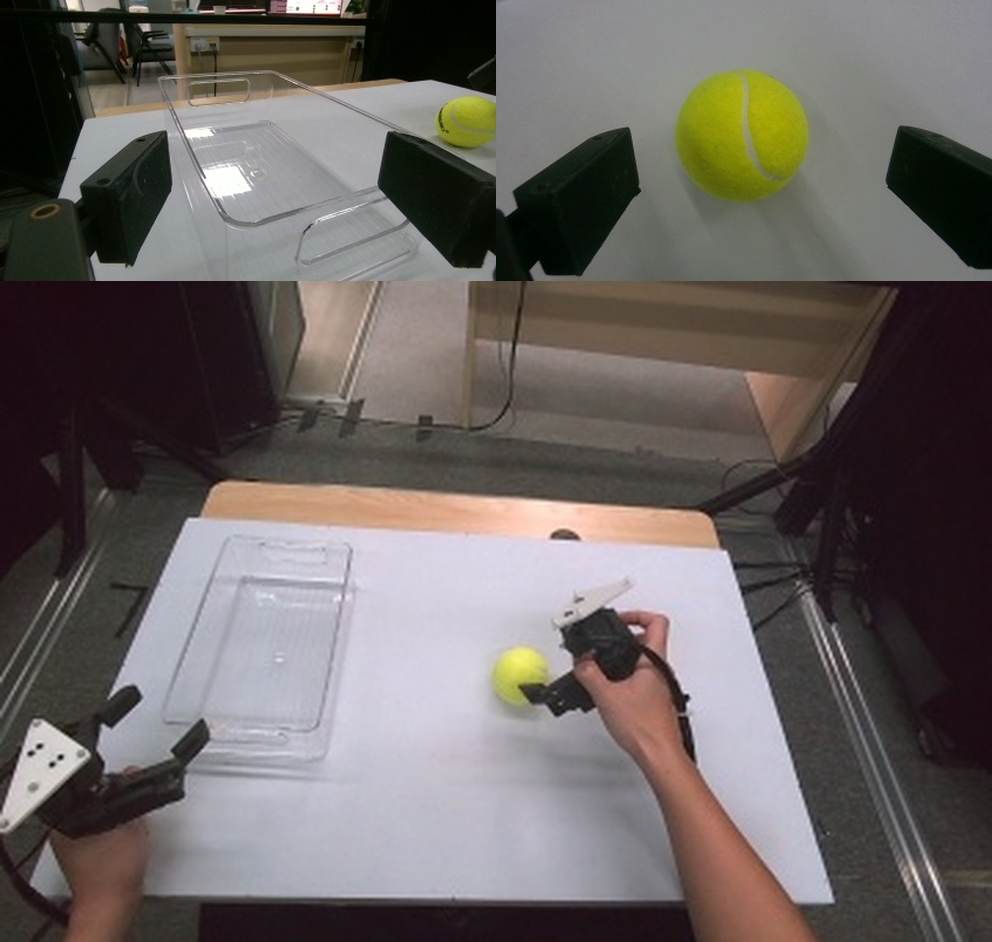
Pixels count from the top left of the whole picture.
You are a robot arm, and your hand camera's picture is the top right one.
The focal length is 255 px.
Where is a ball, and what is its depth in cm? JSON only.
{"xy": [742, 133], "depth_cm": 10.3}
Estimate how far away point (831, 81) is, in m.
0.183
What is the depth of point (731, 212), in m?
0.154
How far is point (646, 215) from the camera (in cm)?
15.5
